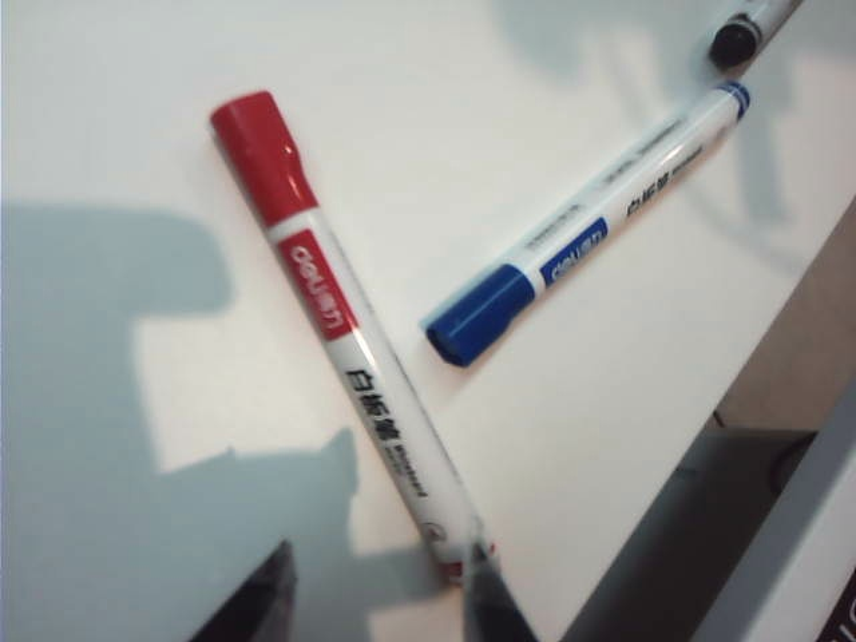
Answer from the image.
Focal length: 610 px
Euclidean distance to the blue marker at pixel (462,333) from fingertips - 0.082 m
